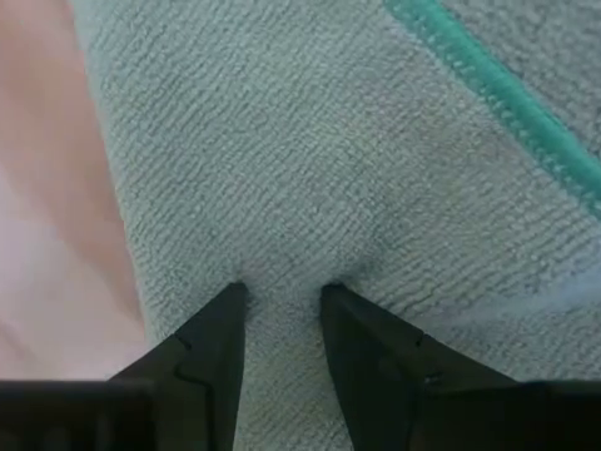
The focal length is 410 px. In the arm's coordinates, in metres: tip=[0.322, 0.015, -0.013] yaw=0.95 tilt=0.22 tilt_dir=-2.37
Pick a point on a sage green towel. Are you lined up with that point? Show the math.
Sage green towel: pixel (281, 271)
Where the gripper would land: (285, 298)
Error right in the picture ≈ -0.001 m
Error up in the picture ≈ 0.009 m
Picture right, in the arm's axes = (cos(yaw), sin(yaw)) = (cos(0.95), sin(0.95)) = (0.582, 0.813)
Picture up, in the arm's axes = (-sin(yaw), cos(yaw)) = (-0.813, 0.582)
Move = error right × picture right + error up × picture up = -0.001 × (0.582, 0.813) + 0.009 × (-0.813, 0.582) = (-0.008, 0.004) m
New position = tip + move = (0.322, 0.015) + (-0.008, 0.004) = (0.314, 0.019) m
Distance to move = √((-0.008)² + 0.004²) = 0.009 m
Lined up (within 0.02 m)? 0.009 < 0.02, so yes
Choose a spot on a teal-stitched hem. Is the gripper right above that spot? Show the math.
Teal-stitched hem: pixel (506, 107)
Where the gripper would land: (285, 298)
Error right in the picture ≈ 0.045 m
Error up in the picture ≈ 0.049 m
Picture right, in the arm's axes = (cos(yaw), sin(yaw)) = (cos(0.95), sin(0.95)) = (0.582, 0.813)
Picture up, in the arm's axes = (-sin(yaw), cos(yaw)) = (-0.813, 0.582)
Move = error right × picture right + error up × picture up = 0.045 × (0.582, 0.813) + 0.049 × (-0.813, 0.582) = (-0.014, 0.065) m
New position = tip + move = (0.322, 0.015) + (-0.014, 0.065) = (0.308, 0.080) m
Distance to move = √((-0.014)² + 0.065²) = 0.066 m
Lined up (within 0.02 m)? 0.066 ≥ 0.02, so no
